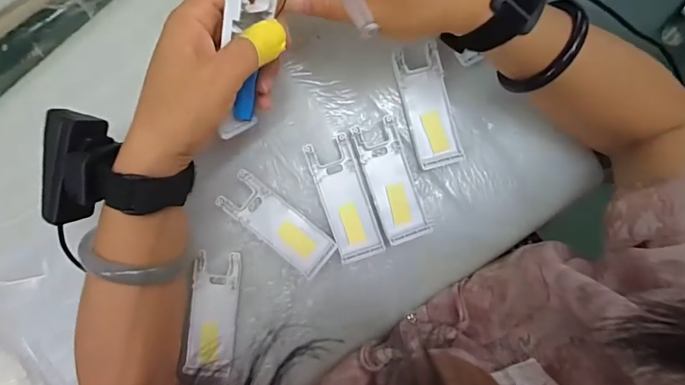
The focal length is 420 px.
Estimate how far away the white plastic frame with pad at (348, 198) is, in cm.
35.9
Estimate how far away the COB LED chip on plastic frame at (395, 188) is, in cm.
35.9
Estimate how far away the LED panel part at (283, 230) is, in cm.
36.3
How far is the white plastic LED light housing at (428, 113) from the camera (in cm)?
36.4
